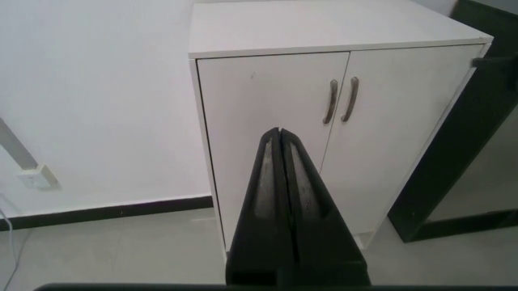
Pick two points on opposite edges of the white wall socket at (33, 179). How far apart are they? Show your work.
True size ≈ 8.0 cm
Endpoints: (24, 183), (51, 173)
Apparent size = √((51 - 24)² + (183 - 173)²) = 29 px
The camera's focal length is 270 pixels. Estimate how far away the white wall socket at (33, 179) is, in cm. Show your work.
Distance = focal length × true size / apparent size = 270 × 8.0 / 29 = 74.5 cm
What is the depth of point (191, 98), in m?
0.683
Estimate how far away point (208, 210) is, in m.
0.986
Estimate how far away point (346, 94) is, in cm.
44.1
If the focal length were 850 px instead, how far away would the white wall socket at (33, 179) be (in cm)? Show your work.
Distance = focal length × true size / apparent size = 850 × 8.0 / 29 = 234.5 cm
